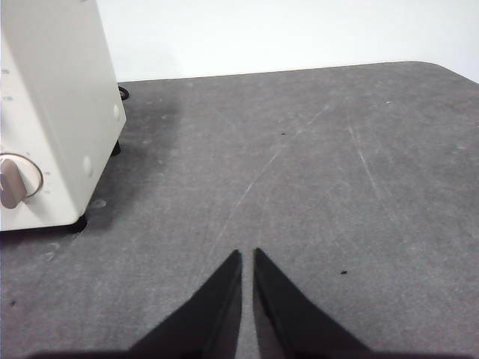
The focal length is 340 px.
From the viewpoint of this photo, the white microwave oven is 0.261 meters away.
